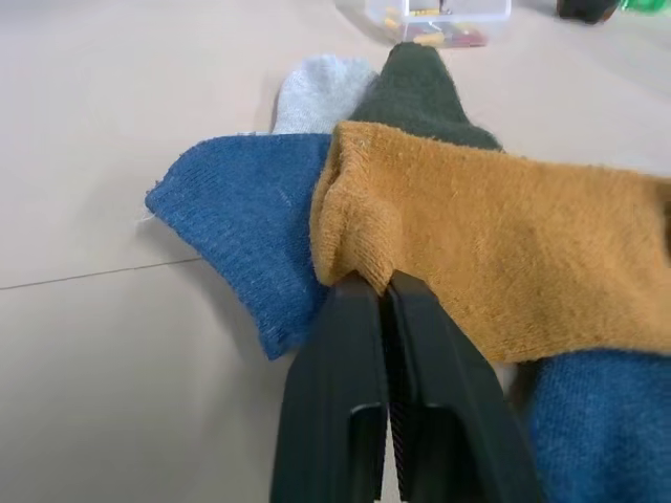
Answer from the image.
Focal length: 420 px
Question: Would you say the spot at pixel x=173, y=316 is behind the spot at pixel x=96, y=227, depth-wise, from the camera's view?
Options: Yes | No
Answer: No

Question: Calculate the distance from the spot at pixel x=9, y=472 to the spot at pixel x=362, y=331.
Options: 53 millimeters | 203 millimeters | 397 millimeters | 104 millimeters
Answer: 104 millimeters

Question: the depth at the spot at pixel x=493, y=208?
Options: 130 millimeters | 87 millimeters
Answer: 130 millimeters

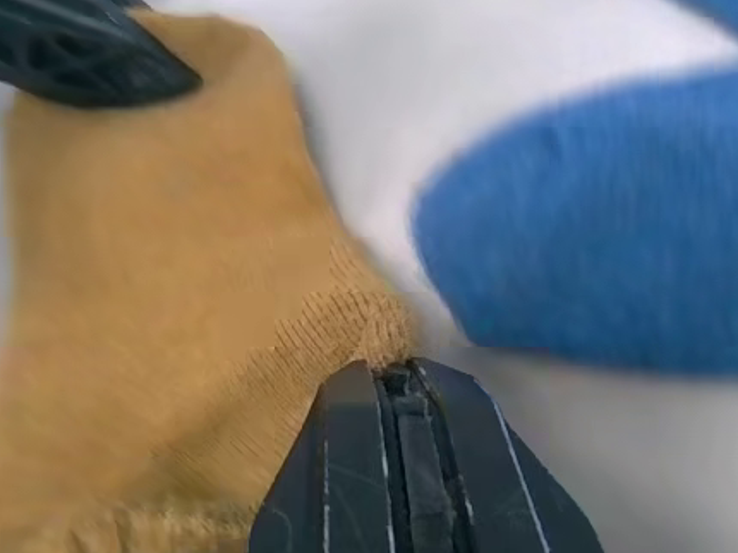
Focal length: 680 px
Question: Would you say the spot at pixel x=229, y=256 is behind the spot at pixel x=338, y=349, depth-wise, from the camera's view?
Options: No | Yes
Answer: Yes

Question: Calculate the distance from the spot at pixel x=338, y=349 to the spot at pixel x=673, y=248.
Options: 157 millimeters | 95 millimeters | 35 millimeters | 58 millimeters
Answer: 58 millimeters

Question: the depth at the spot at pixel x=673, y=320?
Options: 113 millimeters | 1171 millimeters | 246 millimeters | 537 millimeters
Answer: 113 millimeters

